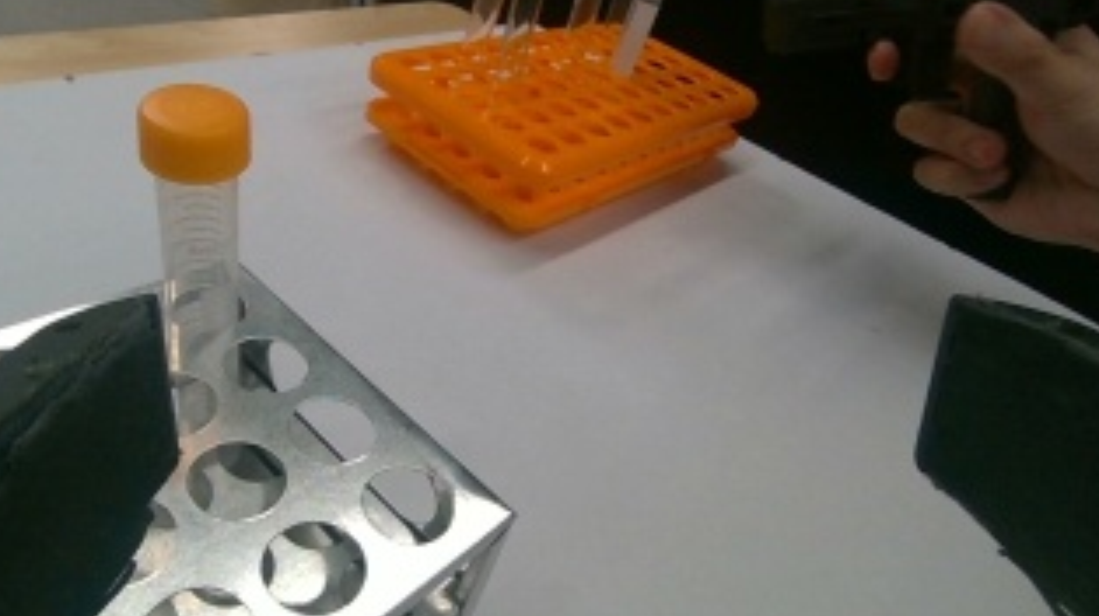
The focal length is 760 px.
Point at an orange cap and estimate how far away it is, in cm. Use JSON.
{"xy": [190, 117], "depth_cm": 14.3}
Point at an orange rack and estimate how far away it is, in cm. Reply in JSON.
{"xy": [544, 134], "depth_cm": 37.0}
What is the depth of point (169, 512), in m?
0.14
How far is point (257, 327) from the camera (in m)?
0.18
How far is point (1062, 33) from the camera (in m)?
0.33
